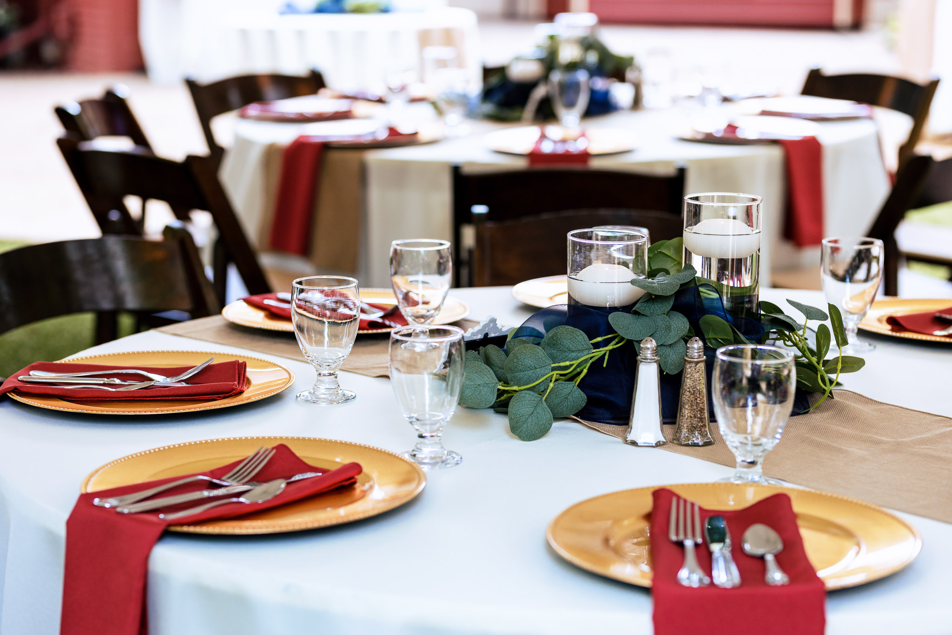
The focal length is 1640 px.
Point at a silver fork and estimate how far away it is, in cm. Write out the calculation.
Pixel: (226, 480)
Edges: (92, 503), (273, 455)
Size in the image = √((273 − 92)² + (503 − 455)²) = 187 px
True size ≈ 17.9 cm
Depth = focal length × true size ÷ size in the image = 1640 × 17.9 ÷ 187 = 157.0 cm
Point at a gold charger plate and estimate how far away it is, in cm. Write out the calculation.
Pixel: (820, 523)
Edges: (548, 528), (920, 540)
Size in the image = √((920 − 548)² + (540 − 528)²) = 372 px
True size ≈ 33.1 cm
Depth = focal length × true size ÷ size in the image = 1640 × 33.1 ÷ 372 = 145.9 cm
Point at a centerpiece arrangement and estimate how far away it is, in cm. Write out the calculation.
Pixel: (654, 310)
Edges: (466, 370), (834, 306)
Size in the image = √((834 − 466)² + (370 − 306)²) = 374 px
True size ≈ 41.1 cm
Depth = focal length × true size ÷ size in the image = 1640 × 41.1 ÷ 374 = 180.2 cm
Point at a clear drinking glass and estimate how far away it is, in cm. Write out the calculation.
Pixel: (428, 386)
Edges: (423, 325), (432, 466)
Size in the image = √((432 − 423)² + (466 − 325)²) = 141 px
True size ≈ 13.9 cm
Depth = focal length × true size ÷ size in the image = 1640 × 13.9 ÷ 141 = 161.7 cm
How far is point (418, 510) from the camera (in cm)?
154.9
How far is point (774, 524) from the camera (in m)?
1.433
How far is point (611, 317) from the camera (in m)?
1.762
